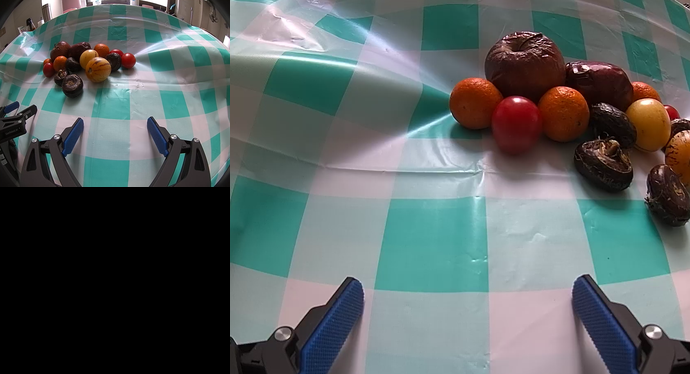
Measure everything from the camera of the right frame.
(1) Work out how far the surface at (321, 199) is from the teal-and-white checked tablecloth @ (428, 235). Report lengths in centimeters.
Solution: around 7.6 centimeters
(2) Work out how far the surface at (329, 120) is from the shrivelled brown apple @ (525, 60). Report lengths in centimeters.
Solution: around 14.4 centimeters
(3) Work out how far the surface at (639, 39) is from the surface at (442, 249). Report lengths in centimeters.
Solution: around 32.7 centimeters
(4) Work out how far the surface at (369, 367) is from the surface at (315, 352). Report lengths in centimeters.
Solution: around 3.9 centimeters
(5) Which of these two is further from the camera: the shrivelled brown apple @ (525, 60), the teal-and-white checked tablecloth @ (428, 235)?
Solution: the shrivelled brown apple
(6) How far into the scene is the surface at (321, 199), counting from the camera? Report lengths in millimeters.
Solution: around 145 millimeters
